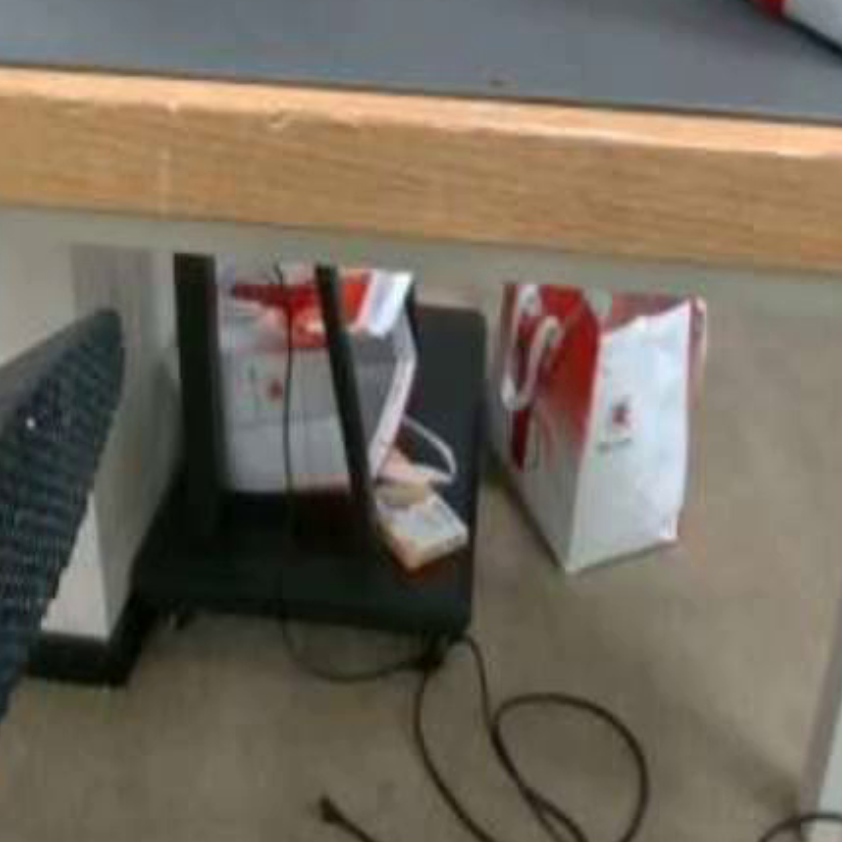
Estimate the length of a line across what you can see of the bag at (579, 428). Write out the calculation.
Physical span ≈ 31.5 cm
Opposite edges: (491, 418), (688, 442)
Apparent span = √((688 − 491)² + (442 − 418)²) = 198 px
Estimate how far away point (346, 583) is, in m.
1.215
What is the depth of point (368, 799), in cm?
104.6
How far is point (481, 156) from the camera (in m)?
0.244
